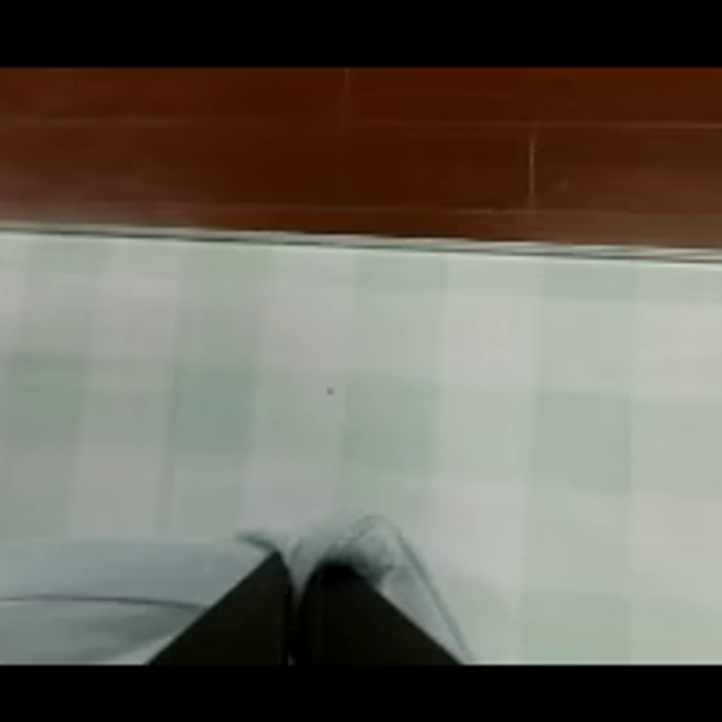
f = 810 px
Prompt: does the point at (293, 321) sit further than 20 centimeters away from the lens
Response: yes

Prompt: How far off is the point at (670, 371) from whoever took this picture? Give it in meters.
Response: Depth: 0.358 meters.

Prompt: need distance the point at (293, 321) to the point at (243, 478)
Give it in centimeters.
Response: approx 7.6 centimeters

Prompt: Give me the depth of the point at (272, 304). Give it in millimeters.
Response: It's 379 millimeters away.

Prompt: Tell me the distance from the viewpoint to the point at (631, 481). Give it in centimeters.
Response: Approximately 34.6 centimeters.

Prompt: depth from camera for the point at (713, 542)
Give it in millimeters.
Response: Somewhere near 338 millimeters.

